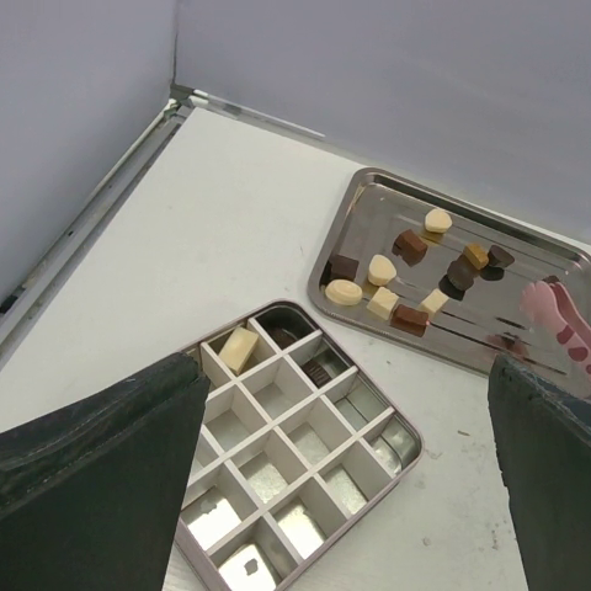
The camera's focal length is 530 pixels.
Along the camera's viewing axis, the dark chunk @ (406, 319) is 55cm out.
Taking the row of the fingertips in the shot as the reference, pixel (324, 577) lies below it.
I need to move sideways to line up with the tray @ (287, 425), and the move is 5cm left.
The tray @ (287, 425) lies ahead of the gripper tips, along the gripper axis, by 11cm.
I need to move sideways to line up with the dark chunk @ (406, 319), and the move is 5cm right.
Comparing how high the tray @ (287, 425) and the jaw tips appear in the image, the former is lower.
